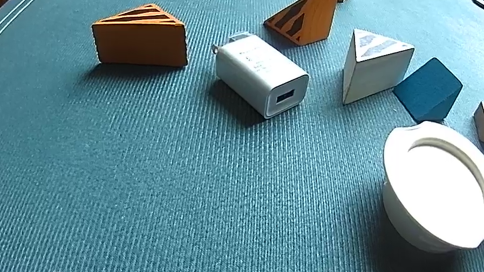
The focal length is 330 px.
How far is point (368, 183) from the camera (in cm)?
14.0
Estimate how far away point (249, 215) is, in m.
0.131
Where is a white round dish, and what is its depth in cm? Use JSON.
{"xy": [442, 187], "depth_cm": 11.6}
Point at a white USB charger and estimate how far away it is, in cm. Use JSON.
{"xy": [253, 67], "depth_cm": 15.6}
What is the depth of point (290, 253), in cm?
12.1
